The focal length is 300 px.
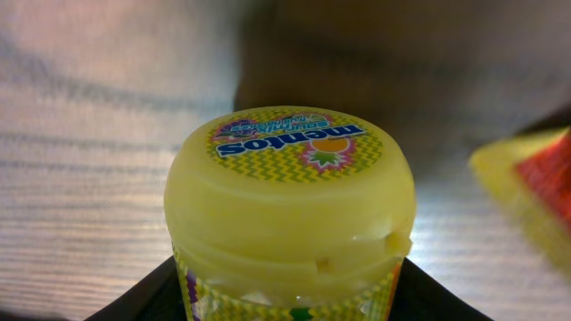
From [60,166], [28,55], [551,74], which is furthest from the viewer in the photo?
[60,166]

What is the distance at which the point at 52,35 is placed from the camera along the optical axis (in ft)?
0.313

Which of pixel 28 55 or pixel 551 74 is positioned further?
pixel 28 55

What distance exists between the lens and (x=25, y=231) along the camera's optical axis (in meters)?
0.143

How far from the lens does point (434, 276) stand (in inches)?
4.52

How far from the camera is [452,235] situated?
0.105 meters

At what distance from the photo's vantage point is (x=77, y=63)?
0.099m

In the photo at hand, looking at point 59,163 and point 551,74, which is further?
point 59,163

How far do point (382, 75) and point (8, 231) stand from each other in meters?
0.187

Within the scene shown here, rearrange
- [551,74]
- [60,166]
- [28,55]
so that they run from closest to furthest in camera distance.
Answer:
[551,74]
[28,55]
[60,166]

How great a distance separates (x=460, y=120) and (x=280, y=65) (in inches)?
2.20

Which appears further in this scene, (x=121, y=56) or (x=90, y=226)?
(x=90, y=226)

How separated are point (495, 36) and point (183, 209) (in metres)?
0.088

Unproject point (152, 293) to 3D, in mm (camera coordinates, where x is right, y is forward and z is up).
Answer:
(-32, 69, -32)

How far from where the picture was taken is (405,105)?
88 mm

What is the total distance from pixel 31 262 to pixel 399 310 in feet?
0.599

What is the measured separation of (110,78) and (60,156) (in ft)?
0.150

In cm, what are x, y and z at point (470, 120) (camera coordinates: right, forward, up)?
(5.4, 8.7, 1.2)

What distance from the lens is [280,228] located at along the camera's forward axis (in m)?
0.051

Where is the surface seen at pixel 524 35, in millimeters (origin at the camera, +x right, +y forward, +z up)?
(61, 76, 32)

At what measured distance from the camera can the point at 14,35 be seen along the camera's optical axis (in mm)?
98

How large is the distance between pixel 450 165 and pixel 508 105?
2.3cm

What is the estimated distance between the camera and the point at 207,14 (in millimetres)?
85
